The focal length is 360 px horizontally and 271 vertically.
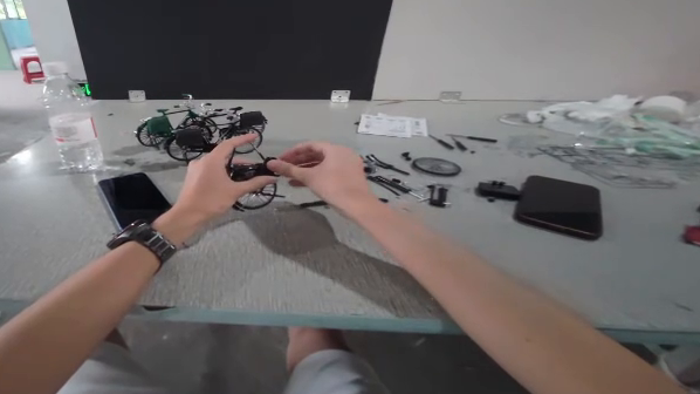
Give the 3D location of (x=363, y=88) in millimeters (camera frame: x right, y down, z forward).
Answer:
(41, -384, 1010)

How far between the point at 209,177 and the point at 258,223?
0.356 feet

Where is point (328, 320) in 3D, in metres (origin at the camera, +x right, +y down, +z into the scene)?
(-0.023, 0.140, 0.355)

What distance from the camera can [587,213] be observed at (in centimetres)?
58.6

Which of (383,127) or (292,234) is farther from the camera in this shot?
(383,127)

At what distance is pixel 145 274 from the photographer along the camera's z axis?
302mm

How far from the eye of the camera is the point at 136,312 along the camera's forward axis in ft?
1.009

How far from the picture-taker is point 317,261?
40.9 cm

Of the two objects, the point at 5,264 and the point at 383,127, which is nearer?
the point at 5,264

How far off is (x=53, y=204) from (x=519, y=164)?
73.0 cm

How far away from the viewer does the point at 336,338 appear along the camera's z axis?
812 millimetres

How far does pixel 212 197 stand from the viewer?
0.368 metres

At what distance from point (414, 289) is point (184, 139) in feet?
1.276

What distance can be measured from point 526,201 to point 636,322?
204mm

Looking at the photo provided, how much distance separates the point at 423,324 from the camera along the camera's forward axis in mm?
381

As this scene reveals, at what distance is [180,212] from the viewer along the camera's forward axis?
0.348m

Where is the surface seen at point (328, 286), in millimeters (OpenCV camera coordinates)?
(-24, 111, 382)

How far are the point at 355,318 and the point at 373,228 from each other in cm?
10.3

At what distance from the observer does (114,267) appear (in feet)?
0.913

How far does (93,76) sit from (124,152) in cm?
48.6
